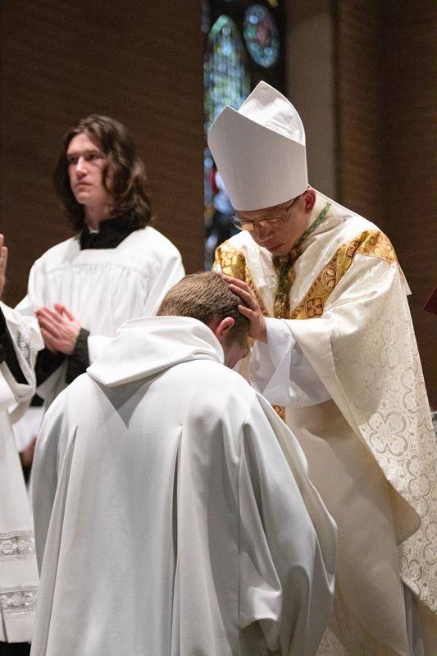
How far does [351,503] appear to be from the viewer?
11.7 feet

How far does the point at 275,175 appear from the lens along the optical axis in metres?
3.74

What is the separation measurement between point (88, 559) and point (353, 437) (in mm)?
1360

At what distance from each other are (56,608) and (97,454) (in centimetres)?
36

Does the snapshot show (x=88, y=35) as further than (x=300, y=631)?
Yes

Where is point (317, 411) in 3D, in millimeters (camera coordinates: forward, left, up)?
(3717, -338, -283)

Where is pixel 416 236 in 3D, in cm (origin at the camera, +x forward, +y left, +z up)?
(790, -144, 66)

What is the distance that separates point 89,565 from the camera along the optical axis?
2.52 m

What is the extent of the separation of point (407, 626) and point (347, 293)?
3.64 ft

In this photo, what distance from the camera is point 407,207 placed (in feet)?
26.2

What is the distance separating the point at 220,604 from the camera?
8.07 ft

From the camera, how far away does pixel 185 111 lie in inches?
284

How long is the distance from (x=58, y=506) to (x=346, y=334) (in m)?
1.28

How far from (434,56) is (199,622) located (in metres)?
6.30

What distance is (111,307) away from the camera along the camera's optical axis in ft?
16.0

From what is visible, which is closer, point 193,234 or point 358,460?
point 358,460

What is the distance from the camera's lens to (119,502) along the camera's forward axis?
8.30 feet

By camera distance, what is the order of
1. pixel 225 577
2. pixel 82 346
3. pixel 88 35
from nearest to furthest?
1. pixel 225 577
2. pixel 82 346
3. pixel 88 35

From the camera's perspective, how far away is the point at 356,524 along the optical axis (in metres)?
3.54

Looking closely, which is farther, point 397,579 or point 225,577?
point 397,579

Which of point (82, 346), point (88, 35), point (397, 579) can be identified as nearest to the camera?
point (397, 579)

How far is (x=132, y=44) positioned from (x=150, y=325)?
461 cm

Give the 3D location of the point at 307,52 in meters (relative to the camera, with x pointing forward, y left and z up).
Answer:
(8.05, -0.65, 2.03)
